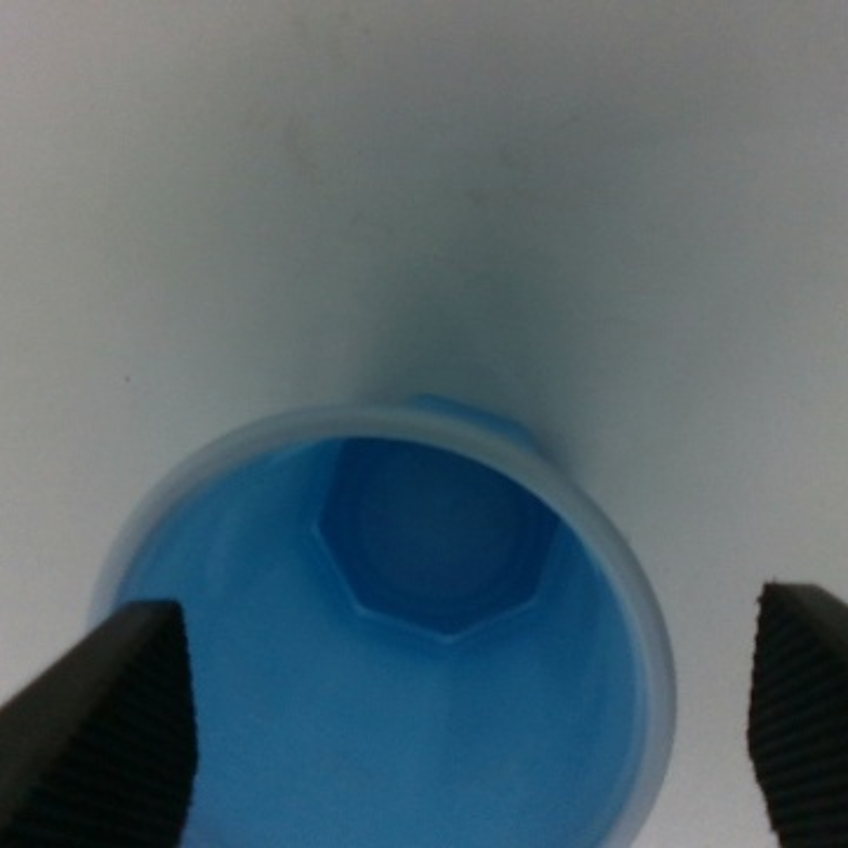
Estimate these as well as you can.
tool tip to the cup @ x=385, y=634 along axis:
7 cm
